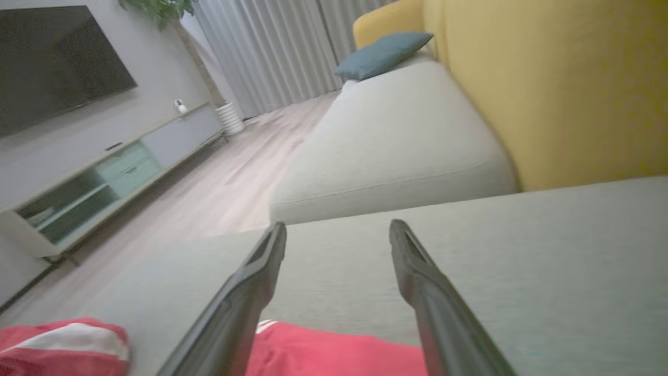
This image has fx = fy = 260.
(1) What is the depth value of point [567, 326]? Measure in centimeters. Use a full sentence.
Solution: The depth of point [567, 326] is 18.5 cm.
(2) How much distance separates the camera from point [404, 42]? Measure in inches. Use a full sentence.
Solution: The distance between the lens and point [404, 42] is 55.6 in.
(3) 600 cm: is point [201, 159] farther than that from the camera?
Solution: nope
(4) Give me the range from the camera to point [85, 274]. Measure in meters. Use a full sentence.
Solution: Along the camera's viewing axis, point [85, 274] is 1.490 m out.
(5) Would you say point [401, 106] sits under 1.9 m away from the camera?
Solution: yep
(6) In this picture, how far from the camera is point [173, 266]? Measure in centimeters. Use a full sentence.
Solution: The camera is separated from point [173, 266] by 48.2 cm.
